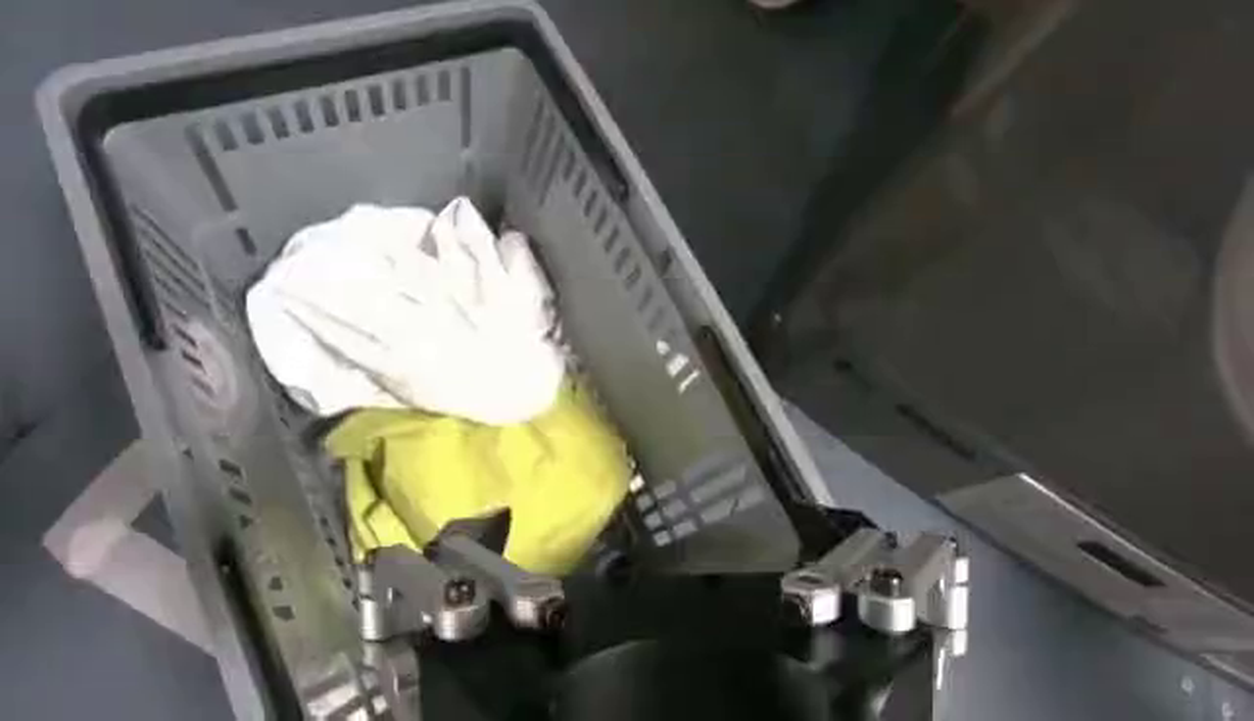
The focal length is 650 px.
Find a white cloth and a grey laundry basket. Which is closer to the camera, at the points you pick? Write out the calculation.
White cloth: pixel (402, 318), depth ≈ 49.6 cm
Grey laundry basket: pixel (220, 142), depth ≈ 41.7 cm
Comparison: 41.7 < 49.6
Closer to the camera: grey laundry basket
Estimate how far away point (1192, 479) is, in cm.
45.6
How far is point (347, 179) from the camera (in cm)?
49.6
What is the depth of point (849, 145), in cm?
83.3
